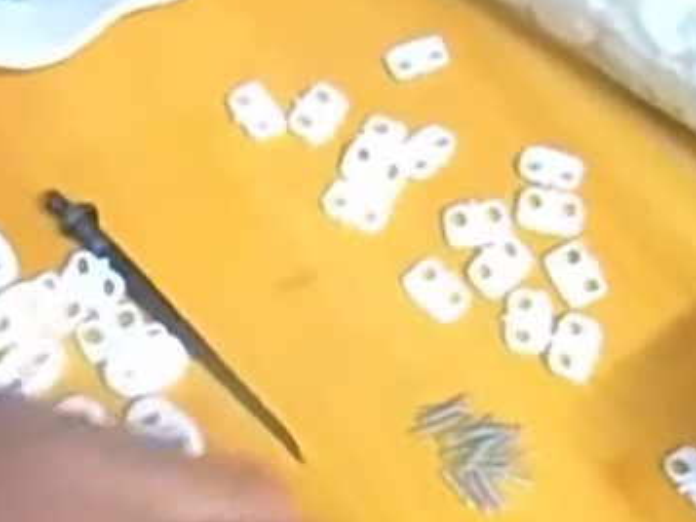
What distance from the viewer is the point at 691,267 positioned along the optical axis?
0.425 m

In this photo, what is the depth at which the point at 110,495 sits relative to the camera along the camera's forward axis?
0.295m

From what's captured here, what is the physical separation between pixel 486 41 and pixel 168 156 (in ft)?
0.338

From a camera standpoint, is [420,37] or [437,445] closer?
[437,445]

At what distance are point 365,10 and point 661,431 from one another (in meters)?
0.161

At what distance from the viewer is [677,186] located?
436 millimetres

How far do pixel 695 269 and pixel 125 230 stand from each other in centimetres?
16.3

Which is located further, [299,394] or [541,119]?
[541,119]

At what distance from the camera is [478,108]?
1.463 feet

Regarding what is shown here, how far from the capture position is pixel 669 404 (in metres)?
0.405

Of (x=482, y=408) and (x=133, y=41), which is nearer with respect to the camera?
(x=482, y=408)

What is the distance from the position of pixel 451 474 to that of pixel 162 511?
0.114 meters

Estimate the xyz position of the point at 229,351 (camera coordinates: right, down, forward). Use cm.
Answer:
(-3.3, 2.5, 40.8)

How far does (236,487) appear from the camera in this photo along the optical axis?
316 mm

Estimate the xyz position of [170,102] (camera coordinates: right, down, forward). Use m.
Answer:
(-0.053, -0.047, 0.447)

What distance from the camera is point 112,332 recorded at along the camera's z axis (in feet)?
1.343

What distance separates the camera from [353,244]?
0.427 meters

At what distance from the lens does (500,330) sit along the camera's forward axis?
414mm

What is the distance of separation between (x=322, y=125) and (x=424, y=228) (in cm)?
4.5

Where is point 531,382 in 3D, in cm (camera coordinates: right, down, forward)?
(5.1, 3.4, 40.6)

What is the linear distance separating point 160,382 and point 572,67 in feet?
0.512
